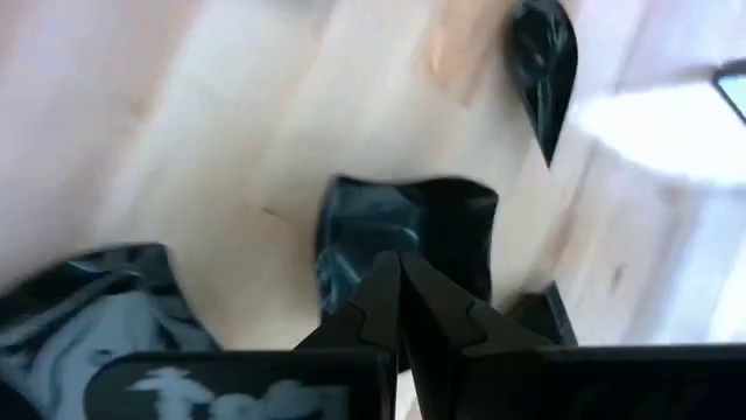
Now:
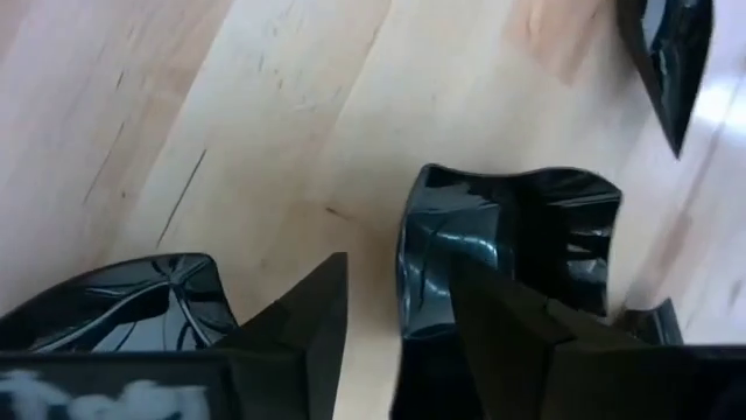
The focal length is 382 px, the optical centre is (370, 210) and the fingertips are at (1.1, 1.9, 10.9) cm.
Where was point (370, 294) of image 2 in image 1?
[300, 284]
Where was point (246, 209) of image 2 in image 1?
[196, 210]
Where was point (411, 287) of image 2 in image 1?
[337, 279]
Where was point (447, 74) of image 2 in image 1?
[363, 101]
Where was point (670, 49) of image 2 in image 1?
[545, 81]
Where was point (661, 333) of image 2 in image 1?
[554, 312]
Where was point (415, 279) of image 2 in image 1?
[341, 271]
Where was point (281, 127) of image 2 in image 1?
[225, 144]
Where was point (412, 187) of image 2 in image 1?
[323, 192]
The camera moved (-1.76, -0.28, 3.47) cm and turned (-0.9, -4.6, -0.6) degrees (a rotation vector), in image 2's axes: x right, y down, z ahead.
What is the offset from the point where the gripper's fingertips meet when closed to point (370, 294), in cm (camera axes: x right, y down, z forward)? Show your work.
Same point in image 1: (300, 284)
Lens distortion: small
Corrected for the turn = (300, 284) rotated by (0.9, 4.6, 0.6) degrees = (331, 276)
Disparity in x = 331 - 370 = -39 px
Pixels from centre = 331 - 370 = -39 px
Depth = (focal length · move right - pixels from centre · move ahead) / disparity = (382 · (-1.76) - (-39) · 3.47) / (-39) = (-672.32 - (-135.33)) / (-39) = -536.99 / (-39) = 13.8 cm
Right of the camera = (x - centre x) · depth / focal length = (370 - 370) · 13.8 / 382 = 0.0 cm
Down from the camera = (y - centre y) · depth / focal length = (294 - 210) · 13.8 / 382 = 3.0 cm
From the fingertips = (right, down, depth) - fingertips = (0.0, 3.0, 13.8) - (1.1, 1.9, 10.9) = (-1.1, 1.1, 2.9) cm
Would closing now pinch that exact spot? no
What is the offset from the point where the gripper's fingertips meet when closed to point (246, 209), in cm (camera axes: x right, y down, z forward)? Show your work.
Same point in image 1: (196, 210)
Lens distortion: small, but the parallax is too slight for a reliable depth
Depth by eye ≈ 12.8 cm
Right of the camera = (x - centre x) · depth / focal length = (246 - 370) · 12.8 / 382 = -4.2 cm
Down from the camera = (y - centre y) · depth / focal length = (209 - 210) · 12.8 / 382 = 0.0 cm
From the fingertips = (right, down, depth) - fingertips = (-4.2, 0.0, 12.8) - (1.1, 1.9, 10.9) = (-5.3, -1.9, 1.9) cm
Would closing now pinch that exact spot? no
